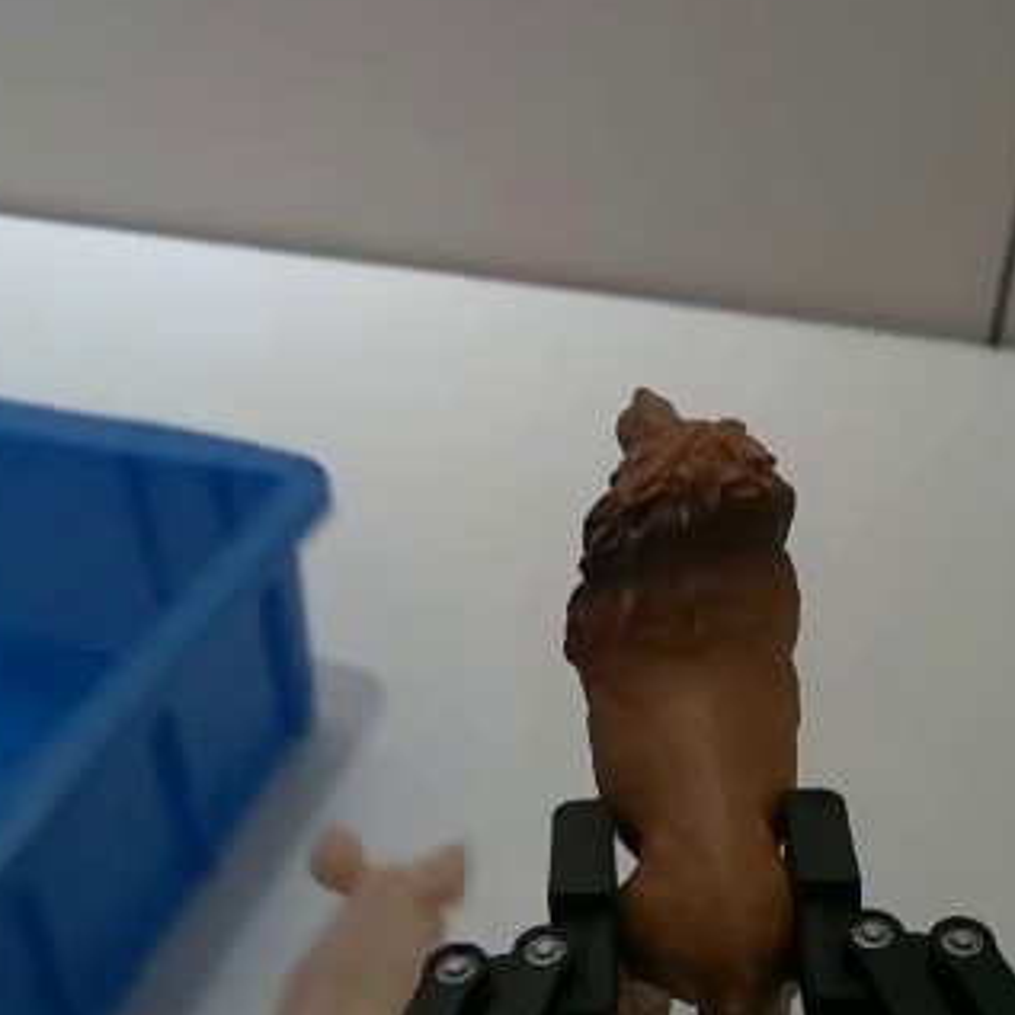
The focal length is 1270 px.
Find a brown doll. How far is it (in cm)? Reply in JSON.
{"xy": [686, 657], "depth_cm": 16.8}
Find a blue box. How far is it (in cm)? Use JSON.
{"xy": [1, 430], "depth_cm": 31.4}
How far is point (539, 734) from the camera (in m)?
0.34
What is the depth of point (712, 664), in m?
0.17
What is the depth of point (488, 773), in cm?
32.2
